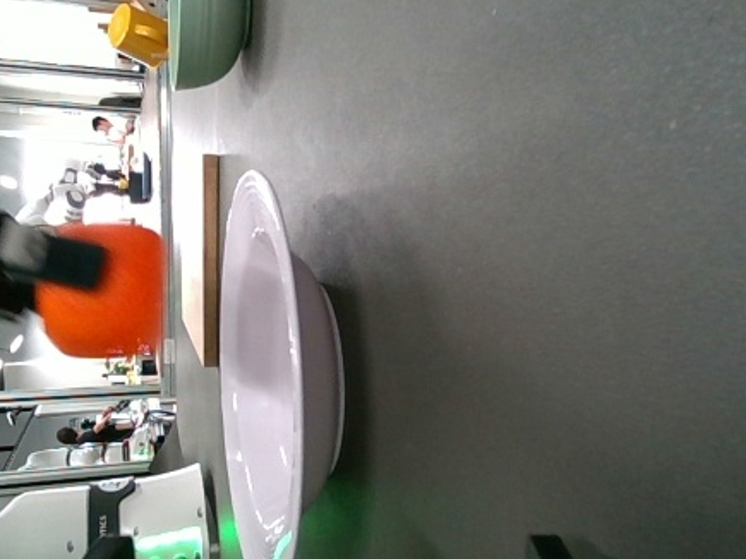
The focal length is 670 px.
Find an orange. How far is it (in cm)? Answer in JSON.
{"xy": [110, 288], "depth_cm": 34.0}
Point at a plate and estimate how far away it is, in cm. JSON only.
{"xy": [264, 388], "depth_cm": 41.0}
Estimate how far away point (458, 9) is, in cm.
20.2
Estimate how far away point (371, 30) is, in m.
0.271
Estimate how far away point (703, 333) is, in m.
0.120
